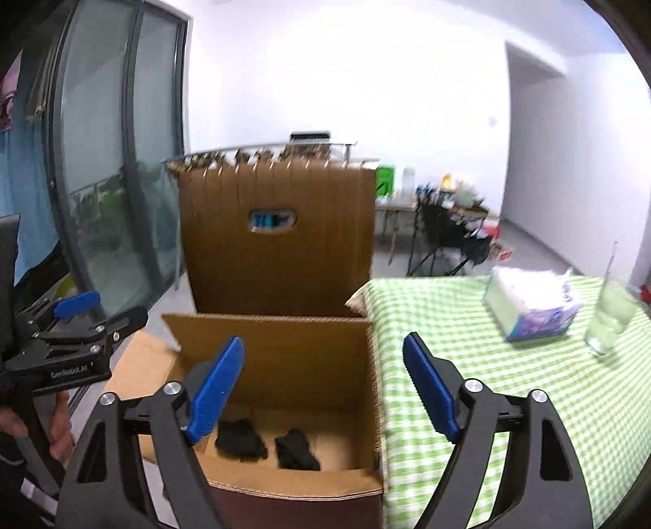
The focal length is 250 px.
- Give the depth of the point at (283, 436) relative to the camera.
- 402 millimetres
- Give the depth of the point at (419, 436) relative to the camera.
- 170 millimetres
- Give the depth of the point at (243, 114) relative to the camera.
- 1923 millimetres
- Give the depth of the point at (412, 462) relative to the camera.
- 148 millimetres
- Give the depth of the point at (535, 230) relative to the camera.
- 2586 millimetres
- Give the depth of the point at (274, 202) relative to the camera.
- 468 millimetres
